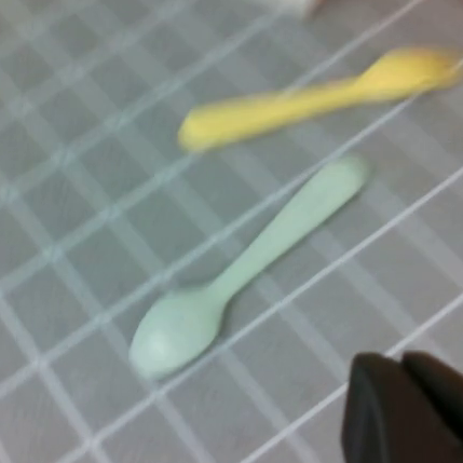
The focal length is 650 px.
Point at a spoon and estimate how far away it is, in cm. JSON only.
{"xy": [181, 325], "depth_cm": 31.6}
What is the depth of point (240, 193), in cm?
35.7
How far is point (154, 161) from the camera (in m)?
0.373
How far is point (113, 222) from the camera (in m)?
0.361
